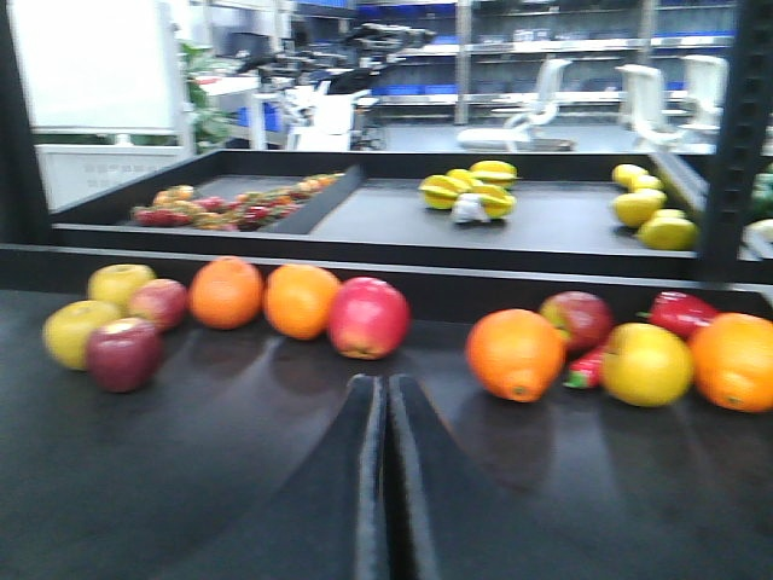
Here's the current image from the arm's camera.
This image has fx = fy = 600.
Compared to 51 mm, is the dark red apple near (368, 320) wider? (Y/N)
Y.
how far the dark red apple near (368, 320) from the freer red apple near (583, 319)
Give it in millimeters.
238 mm.
